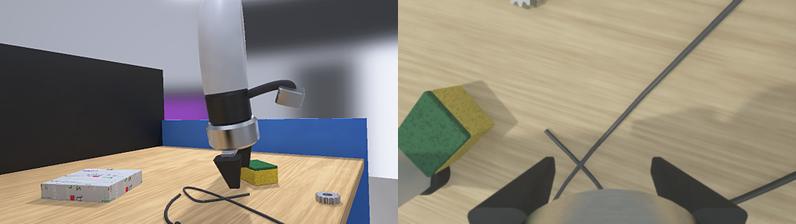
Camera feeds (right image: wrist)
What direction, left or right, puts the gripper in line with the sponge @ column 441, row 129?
left
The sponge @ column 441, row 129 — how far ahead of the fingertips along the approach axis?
53mm
